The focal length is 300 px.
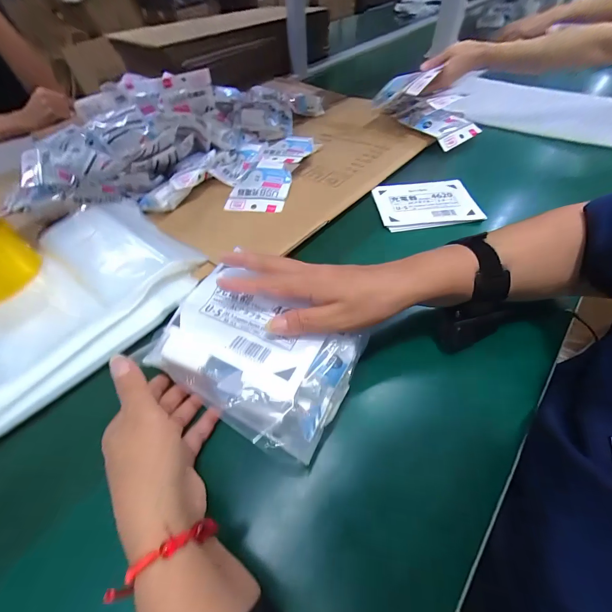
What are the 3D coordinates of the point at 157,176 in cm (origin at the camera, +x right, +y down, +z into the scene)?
(-25.6, -22.4, 51.1)

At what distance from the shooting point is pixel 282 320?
25.0 cm

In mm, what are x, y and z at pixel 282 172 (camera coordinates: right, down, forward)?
(-40, -224, 498)

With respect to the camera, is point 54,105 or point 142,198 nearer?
point 142,198

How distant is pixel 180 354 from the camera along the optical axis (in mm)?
255

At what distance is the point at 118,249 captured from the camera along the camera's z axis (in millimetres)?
374

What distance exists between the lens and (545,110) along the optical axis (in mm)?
641

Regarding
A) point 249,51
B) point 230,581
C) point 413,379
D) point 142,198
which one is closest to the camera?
point 230,581

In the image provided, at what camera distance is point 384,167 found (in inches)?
20.62

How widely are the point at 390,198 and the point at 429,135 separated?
0.650 ft

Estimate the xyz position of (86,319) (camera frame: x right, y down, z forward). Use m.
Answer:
(-0.238, 0.014, 0.320)

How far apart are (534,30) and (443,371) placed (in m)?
1.084

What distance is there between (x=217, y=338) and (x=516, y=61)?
2.356 ft

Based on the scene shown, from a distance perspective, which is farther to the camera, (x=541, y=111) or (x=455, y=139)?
(x=541, y=111)

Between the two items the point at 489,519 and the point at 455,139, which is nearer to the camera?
the point at 489,519

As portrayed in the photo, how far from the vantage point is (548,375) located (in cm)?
28.3

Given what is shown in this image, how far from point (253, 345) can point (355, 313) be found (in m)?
0.092

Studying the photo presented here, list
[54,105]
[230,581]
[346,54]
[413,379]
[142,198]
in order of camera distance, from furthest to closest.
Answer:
[346,54] → [54,105] → [142,198] → [413,379] → [230,581]

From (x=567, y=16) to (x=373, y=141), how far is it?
2.471ft

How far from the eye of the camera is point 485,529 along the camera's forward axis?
0.743ft

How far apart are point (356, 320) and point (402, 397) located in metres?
0.115

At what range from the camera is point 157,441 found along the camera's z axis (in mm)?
184

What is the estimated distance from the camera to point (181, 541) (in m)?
0.160
